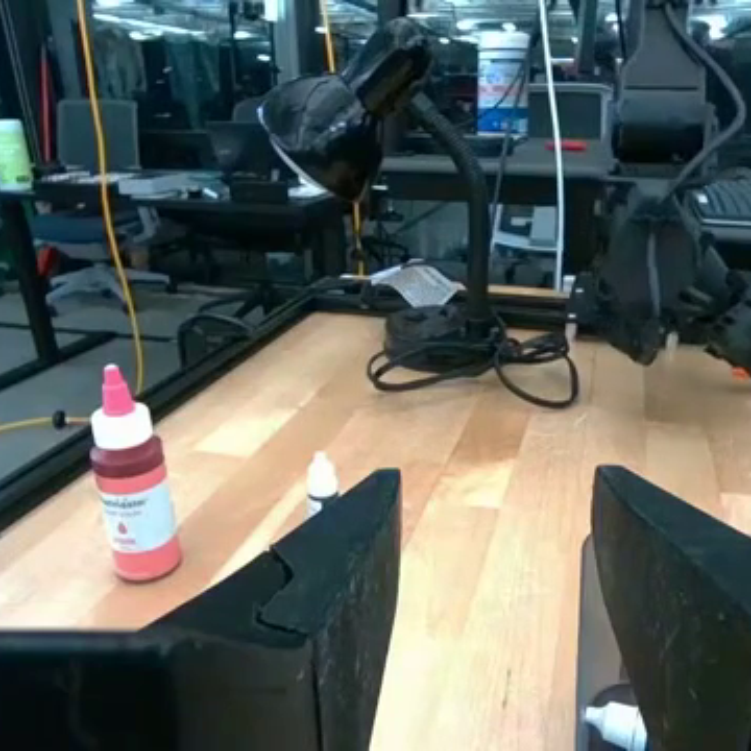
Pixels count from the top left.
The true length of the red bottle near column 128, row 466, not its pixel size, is 4.6 in.
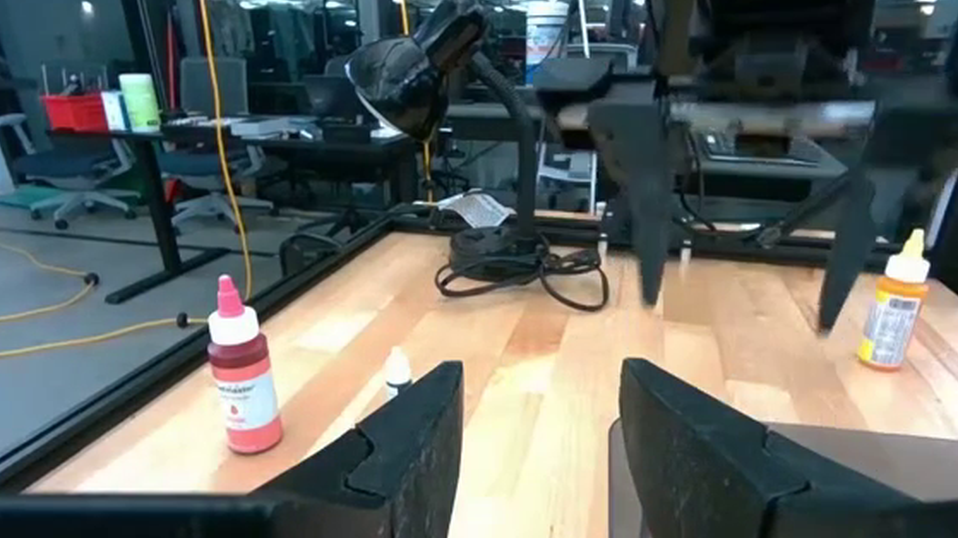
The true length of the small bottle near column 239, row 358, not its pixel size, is 4.6 in.
